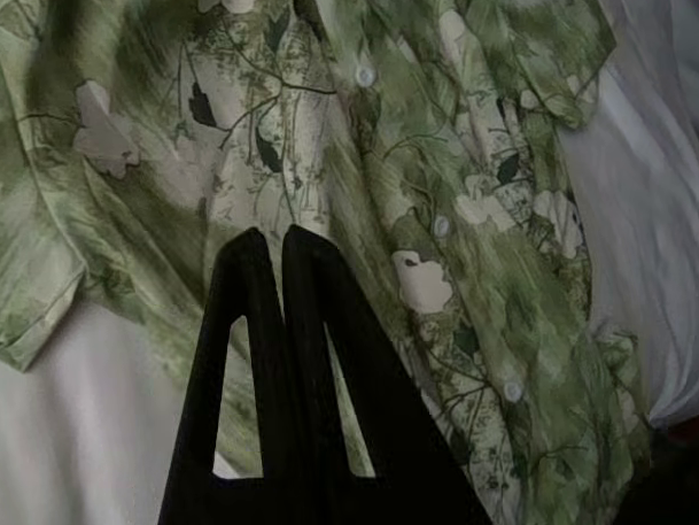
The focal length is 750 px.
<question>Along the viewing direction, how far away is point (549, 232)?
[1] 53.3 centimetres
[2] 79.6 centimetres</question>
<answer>[1] 53.3 centimetres</answer>
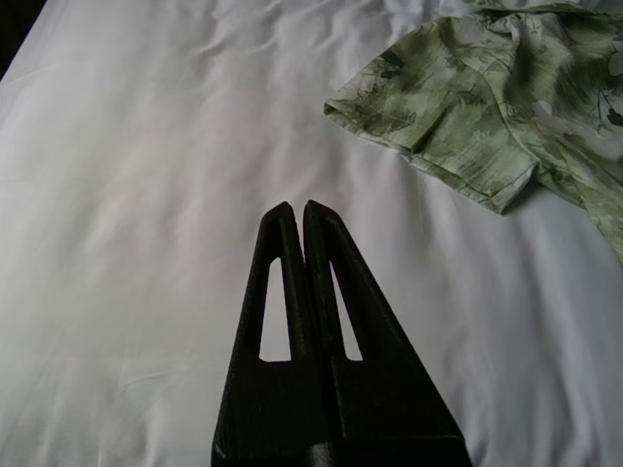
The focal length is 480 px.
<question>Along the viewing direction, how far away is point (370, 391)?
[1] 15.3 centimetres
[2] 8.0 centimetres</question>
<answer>[2] 8.0 centimetres</answer>
